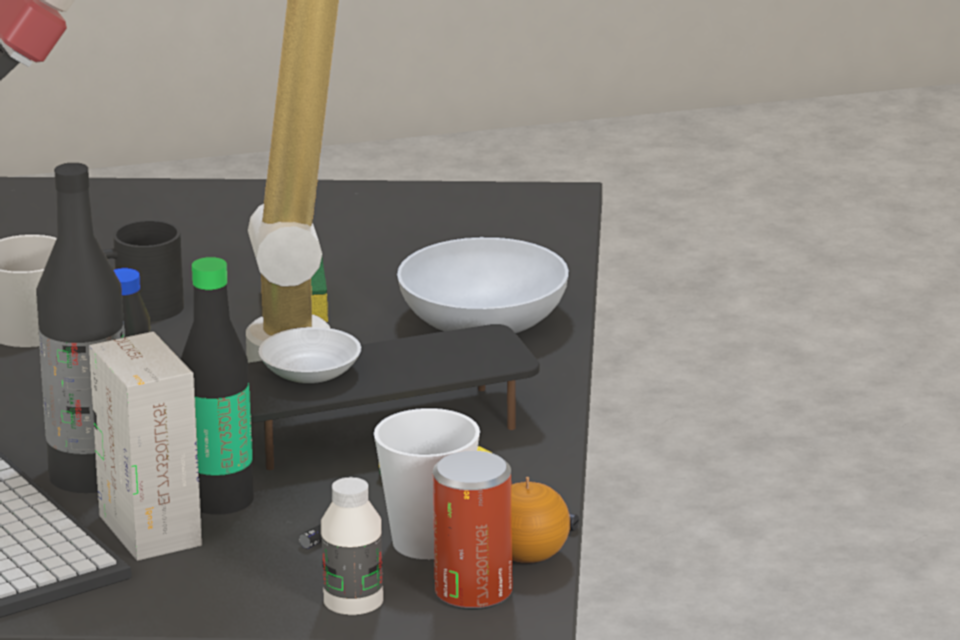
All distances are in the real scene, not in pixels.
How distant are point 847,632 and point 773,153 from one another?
151.3 cm

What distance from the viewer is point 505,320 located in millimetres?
3692

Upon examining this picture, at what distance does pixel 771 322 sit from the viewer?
5526mm

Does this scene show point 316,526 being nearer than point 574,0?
Yes

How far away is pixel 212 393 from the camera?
337.1 centimetres

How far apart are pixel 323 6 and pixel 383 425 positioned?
429 mm

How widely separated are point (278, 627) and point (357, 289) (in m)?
0.68

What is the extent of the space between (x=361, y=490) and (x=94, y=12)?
284.9 centimetres

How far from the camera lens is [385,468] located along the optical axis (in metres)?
3.32

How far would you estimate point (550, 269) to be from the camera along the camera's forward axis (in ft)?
12.45

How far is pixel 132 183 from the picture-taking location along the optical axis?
410.1 cm

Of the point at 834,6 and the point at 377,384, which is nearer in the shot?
the point at 377,384

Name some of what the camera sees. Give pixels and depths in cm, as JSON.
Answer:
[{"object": "bowl", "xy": [309, 354], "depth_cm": 356.2}, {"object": "can", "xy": [472, 530], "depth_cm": 322.5}]

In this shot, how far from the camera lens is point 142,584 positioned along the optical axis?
3.31 metres

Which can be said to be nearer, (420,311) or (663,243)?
(420,311)

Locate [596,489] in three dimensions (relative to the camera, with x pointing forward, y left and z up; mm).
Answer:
(5069, -154, -223)

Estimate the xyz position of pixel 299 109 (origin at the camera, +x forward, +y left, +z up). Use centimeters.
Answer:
(357.2, 16.8, 19.5)

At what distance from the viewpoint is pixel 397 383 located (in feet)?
11.54
